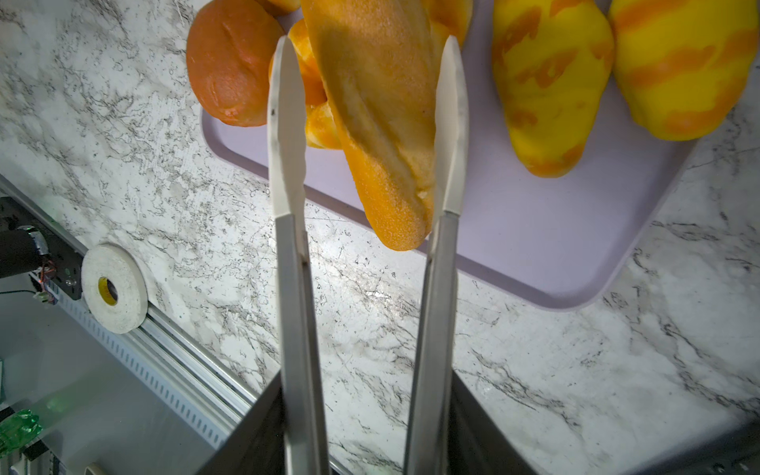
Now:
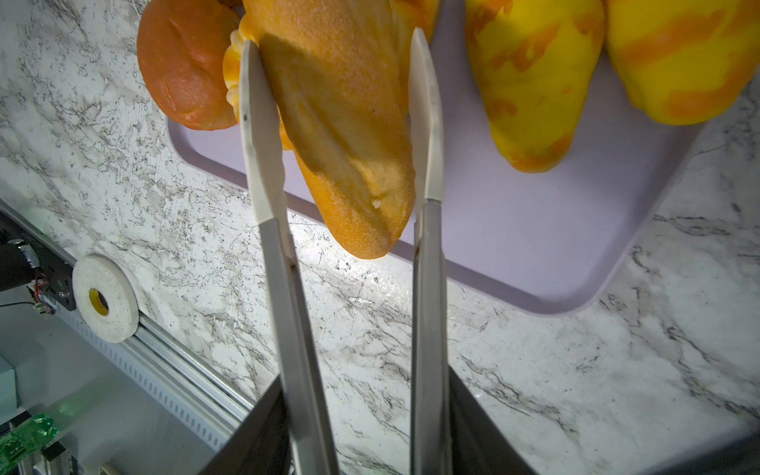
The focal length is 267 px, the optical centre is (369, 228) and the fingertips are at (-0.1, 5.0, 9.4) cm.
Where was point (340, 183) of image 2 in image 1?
[393, 174]
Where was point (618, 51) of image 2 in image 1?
[625, 76]
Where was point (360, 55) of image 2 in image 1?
[414, 63]
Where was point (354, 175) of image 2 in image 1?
[403, 168]
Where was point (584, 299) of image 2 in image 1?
[590, 296]
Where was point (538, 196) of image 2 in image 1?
[550, 200]
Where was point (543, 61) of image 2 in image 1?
[562, 80]
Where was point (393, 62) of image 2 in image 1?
[430, 73]
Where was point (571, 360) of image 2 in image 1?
[576, 355]
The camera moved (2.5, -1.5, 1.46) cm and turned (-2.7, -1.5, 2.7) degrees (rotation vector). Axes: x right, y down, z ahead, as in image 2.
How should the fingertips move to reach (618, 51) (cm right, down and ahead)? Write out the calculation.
In image 1: (625, 76)
Lens distortion: small
With the camera's turn undone = (625, 76) rotated by (2.7, 1.5, -2.7) degrees = (639, 42)
Shift in x = 639 − 618 = 21 px
Pixels from centre = 639 − 369 = 270 px
Depth = (focal length × move right − pixels from centre × move ahead) / shift = (267 × 2.5 − 270 × 1.46) / 21 = (667.5 − 394.2) / 21 = 273.3 / 21 = 13.0 cm
Right of the camera ≈ 12.2 cm
Down from the camera ≈ -8.1 cm
From the fingertips = (right, down, depth) − fingertips = (12.2, -8.1, 13.0) − (-0.1, 5.0, 9.4) = (12.3, -13.1, 3.6) cm
Between the fingers? no
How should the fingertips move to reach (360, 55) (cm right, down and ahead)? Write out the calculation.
In image 1: (414, 63)
Lens distortion: small
With the camera's turn undone = (414, 63) rotated by (2.7, 1.5, -2.7) degrees = (414, 42)
Shift in x = 414 − 360 = 54 px
Pixels from centre = 414 − 369 = 45 px
Depth = (focal length × move right − pixels from centre × move ahead) / shift = (267 × 2.5 − 45 × 1.46) / 54 = (667.5 − 65.7) / 54 = 601.8 / 54 = 11.1 cm
Right of the camera ≈ -0.4 cm
Down from the camera ≈ -6.8 cm
From the fingertips = (right, down, depth) − fingertips = (-0.4, -6.8, 11.1) − (-0.1, 5.0, 9.4) = (-0.3, -11.8, 1.7) cm
Between the fingers? no
